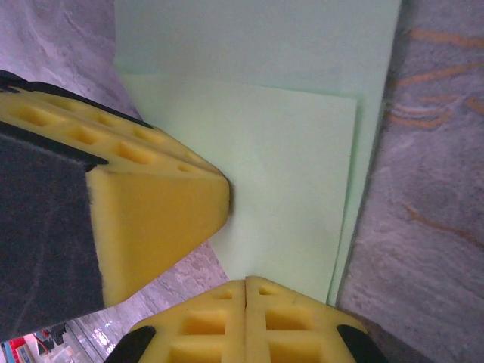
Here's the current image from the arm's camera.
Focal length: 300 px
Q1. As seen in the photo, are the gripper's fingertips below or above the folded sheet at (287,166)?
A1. below

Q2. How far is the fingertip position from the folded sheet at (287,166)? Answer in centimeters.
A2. 4.5

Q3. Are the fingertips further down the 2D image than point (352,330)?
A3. no

